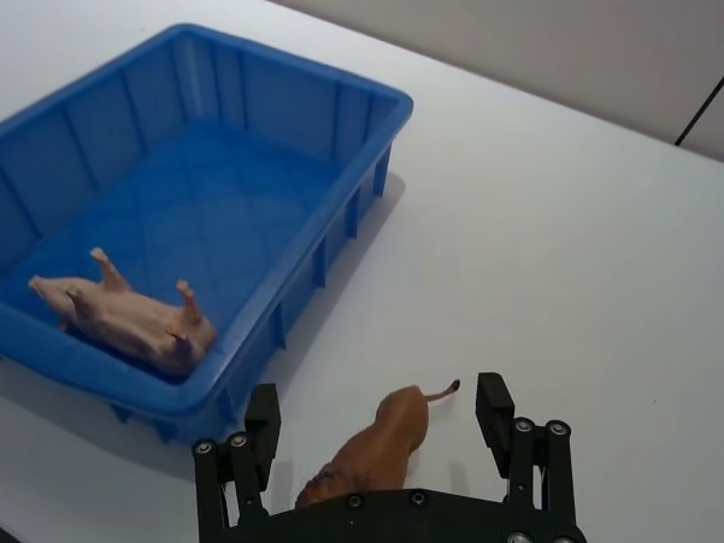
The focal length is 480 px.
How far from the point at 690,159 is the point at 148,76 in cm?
45.2

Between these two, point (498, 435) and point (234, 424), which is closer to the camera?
point (498, 435)

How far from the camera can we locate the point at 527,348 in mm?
272

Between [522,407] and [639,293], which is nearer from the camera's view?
[522,407]

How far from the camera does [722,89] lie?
0.396 m

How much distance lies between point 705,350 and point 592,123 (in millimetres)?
247

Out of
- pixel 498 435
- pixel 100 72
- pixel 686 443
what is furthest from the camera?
pixel 100 72

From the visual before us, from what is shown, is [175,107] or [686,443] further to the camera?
[175,107]

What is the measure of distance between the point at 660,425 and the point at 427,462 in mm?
131

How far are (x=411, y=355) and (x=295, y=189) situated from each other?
0.145 m

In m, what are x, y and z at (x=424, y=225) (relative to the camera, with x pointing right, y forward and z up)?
(0.043, 0.328, 0.032)

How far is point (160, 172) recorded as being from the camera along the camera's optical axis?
0.325m

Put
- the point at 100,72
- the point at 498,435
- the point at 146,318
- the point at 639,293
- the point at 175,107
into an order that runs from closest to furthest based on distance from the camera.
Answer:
the point at 498,435
the point at 146,318
the point at 100,72
the point at 639,293
the point at 175,107

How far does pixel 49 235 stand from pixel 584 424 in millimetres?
318

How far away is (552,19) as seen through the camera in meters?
0.421

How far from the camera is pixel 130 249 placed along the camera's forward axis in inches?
11.11

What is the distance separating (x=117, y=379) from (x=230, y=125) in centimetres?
25.3

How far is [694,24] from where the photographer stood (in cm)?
37.7

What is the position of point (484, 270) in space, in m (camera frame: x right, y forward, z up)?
(0.080, 0.308, 0.001)

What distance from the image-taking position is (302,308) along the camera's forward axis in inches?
10.63

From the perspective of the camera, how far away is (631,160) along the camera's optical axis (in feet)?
1.343

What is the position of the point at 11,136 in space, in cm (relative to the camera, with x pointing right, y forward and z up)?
(-17.7, 23.8, 6.8)

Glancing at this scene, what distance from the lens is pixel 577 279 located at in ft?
1.020
